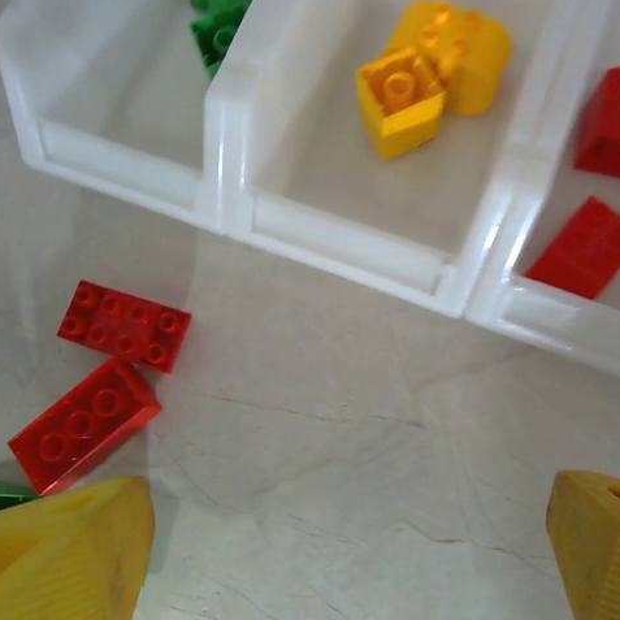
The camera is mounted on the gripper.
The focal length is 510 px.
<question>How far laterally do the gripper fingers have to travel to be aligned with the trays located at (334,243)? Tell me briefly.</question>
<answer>Maybe 0.5cm left.</answer>
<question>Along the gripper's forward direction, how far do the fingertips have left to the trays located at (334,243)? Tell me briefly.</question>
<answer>15.4cm in the pointing direction.</answer>
